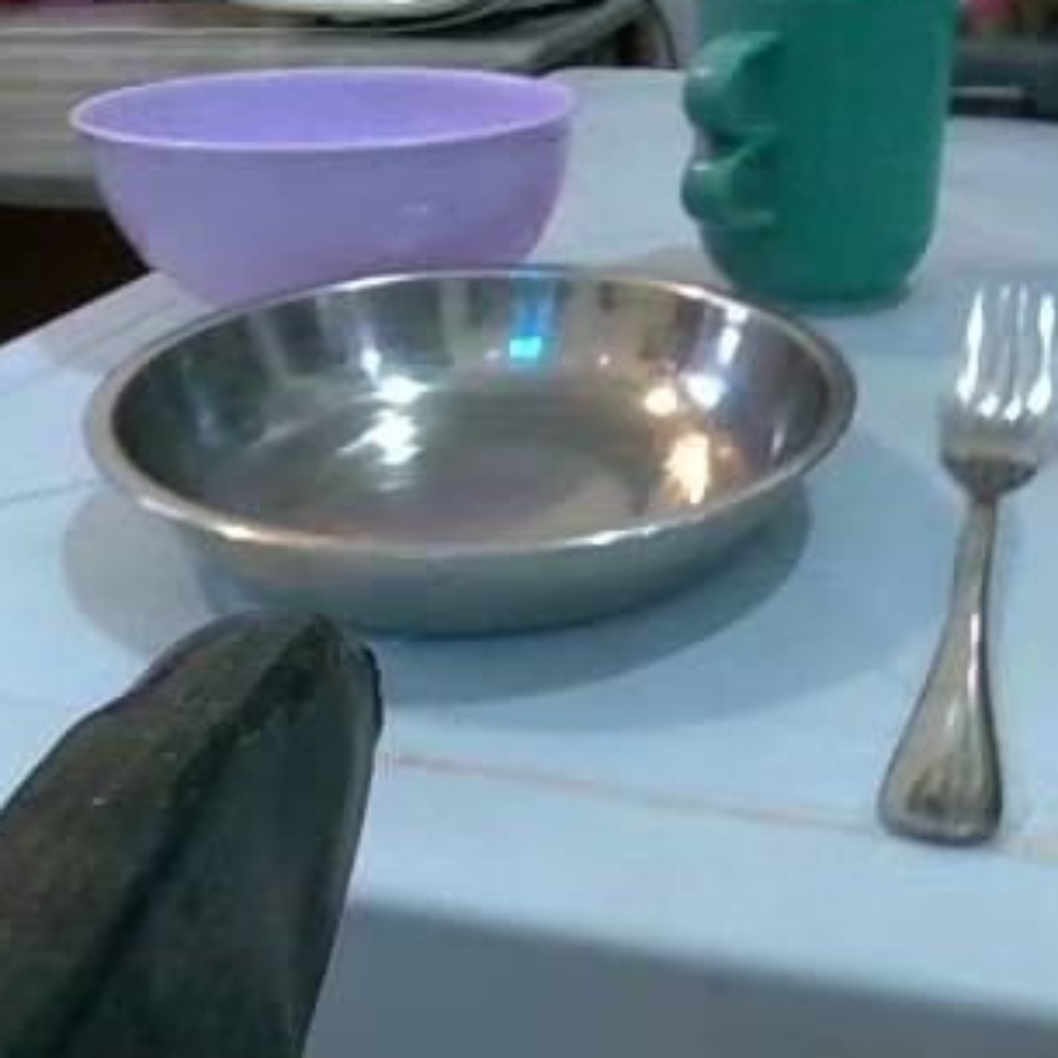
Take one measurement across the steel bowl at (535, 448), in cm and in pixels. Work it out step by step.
Physical span ~ 13.8 cm
Endpoints: (103, 469), (841, 434)
Span in pixels = sqrt((841 - 103)**2 + (469 - 434)**2) = 739 px
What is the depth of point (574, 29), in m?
0.972
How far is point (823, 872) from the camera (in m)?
0.211
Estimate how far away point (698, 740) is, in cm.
24.0
